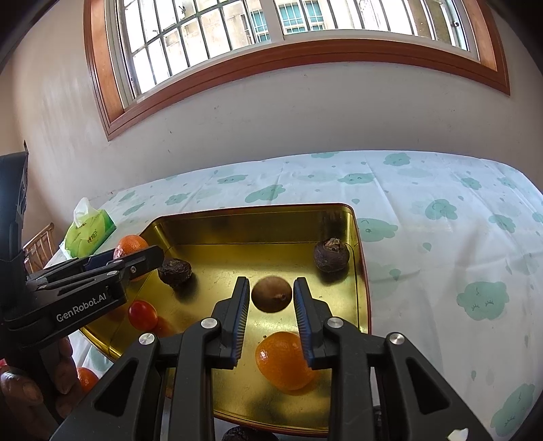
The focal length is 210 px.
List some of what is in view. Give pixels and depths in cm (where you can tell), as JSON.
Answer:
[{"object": "round brown fruit", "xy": [272, 293], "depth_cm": 11.2}, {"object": "small orange", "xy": [285, 360], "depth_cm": 10.4}, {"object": "dark fruit", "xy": [244, 436]}]

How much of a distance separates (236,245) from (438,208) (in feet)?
0.902

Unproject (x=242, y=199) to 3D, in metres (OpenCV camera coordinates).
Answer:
(-0.046, -0.051, 0.340)

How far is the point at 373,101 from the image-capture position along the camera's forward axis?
416 mm

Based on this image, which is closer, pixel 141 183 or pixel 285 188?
pixel 285 188

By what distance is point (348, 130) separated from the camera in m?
0.484

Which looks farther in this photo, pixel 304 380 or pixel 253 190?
pixel 253 190

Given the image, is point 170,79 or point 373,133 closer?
point 373,133

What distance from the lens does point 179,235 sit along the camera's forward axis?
10.01 inches

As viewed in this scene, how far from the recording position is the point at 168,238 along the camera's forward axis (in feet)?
0.851

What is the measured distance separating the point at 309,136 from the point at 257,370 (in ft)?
1.795

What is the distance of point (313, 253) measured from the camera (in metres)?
0.190

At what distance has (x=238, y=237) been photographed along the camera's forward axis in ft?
0.779

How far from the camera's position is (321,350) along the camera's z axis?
68 mm

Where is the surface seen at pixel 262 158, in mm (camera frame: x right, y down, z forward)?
(-23, -215, 596)

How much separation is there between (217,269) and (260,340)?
98mm

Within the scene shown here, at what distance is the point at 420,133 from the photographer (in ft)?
1.387

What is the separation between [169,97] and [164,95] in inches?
0.98
